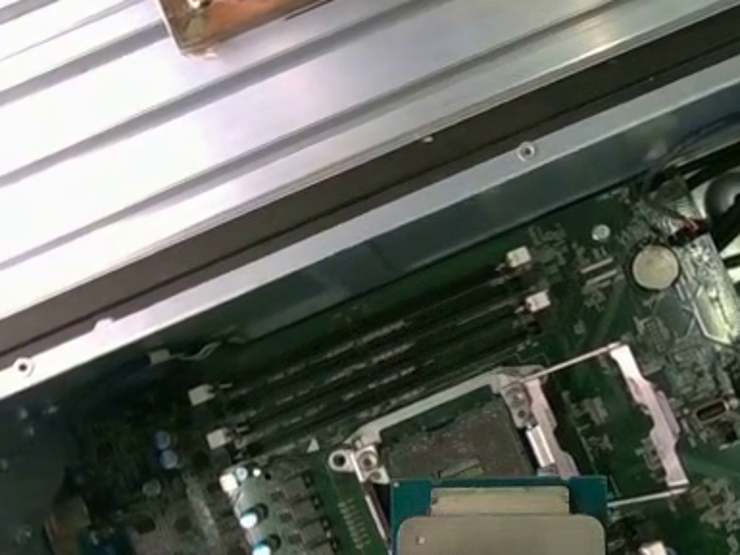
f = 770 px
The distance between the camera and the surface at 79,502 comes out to 0.322 meters.
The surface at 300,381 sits 0.340 meters from the camera.
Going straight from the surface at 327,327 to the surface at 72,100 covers 0.173 meters.
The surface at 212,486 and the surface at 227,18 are 0.219 meters apart.
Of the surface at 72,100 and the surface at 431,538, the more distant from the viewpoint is the surface at 72,100.
